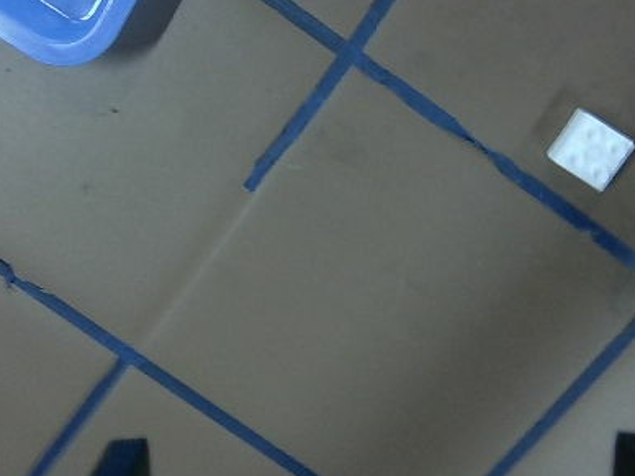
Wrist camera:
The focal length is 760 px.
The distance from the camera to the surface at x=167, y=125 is 17.7 inches.
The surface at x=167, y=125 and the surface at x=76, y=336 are 6.1 inches apart.
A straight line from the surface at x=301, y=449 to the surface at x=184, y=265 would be 5.7 inches long.
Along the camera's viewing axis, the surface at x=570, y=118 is 16.9 inches out.
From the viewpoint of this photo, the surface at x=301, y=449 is 20.2 inches away.
